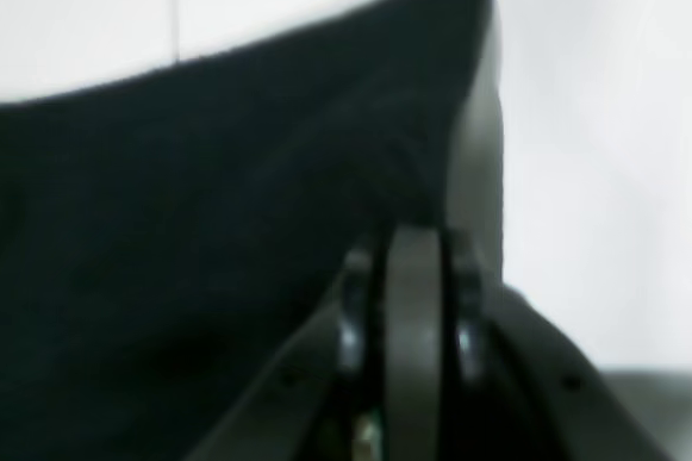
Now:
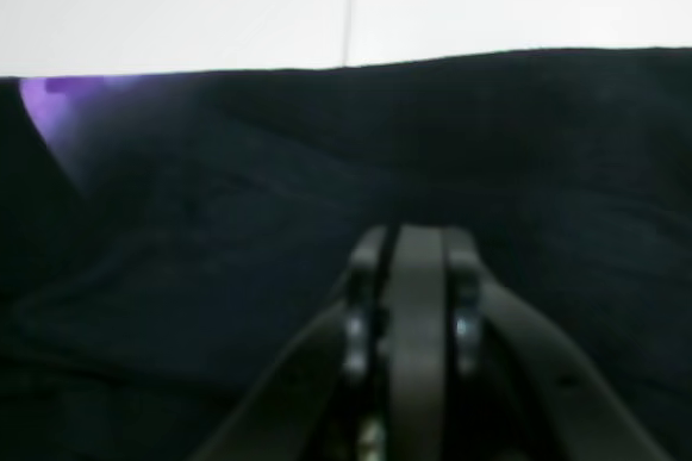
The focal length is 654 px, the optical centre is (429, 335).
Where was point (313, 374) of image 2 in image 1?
on the gripper
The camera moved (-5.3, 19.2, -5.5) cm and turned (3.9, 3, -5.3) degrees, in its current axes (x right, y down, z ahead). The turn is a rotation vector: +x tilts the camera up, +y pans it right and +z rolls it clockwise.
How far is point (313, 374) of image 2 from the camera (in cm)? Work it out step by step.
Same point in image 1: it moves with the camera, so can't triangulate
Depth ≈ 8.7 cm
